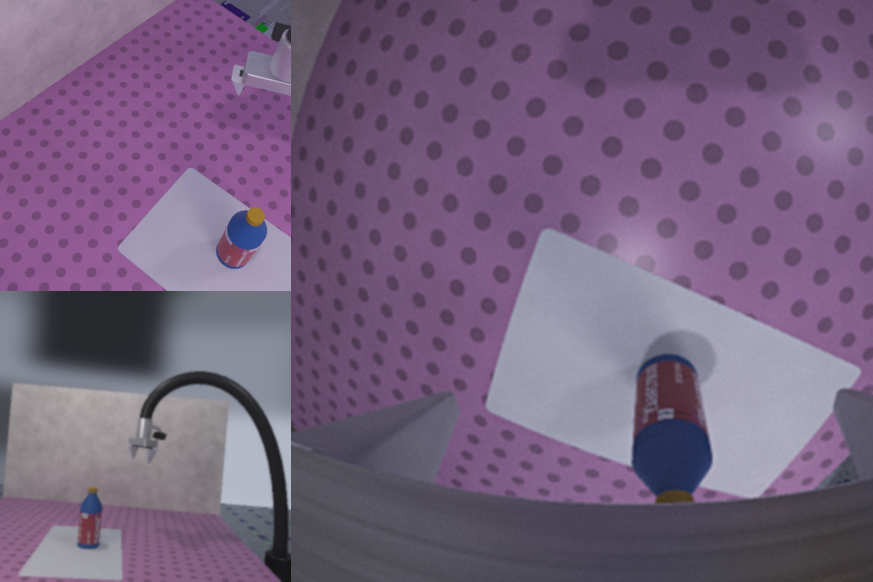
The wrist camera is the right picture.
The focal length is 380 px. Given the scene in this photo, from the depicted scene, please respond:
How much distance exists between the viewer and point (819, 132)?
11.29 inches

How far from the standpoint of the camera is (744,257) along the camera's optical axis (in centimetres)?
34.5

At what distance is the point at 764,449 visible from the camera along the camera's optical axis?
423 mm

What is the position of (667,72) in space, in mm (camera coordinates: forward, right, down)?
(298, 71, -199)

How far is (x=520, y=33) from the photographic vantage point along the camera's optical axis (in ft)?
1.004

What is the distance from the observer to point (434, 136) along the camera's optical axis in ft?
1.168

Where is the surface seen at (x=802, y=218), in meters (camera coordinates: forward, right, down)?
(0.320, 0.212, -0.072)

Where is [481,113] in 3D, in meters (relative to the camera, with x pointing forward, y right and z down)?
(0.340, -0.105, -0.173)

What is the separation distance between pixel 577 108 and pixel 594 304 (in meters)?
0.194

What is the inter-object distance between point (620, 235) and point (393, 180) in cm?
26.2

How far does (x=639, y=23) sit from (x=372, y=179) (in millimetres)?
330

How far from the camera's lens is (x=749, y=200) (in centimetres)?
32.5

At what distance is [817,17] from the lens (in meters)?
0.245

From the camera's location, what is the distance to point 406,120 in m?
0.354

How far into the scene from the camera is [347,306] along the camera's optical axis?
17.89 inches

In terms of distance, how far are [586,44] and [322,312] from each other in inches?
19.22
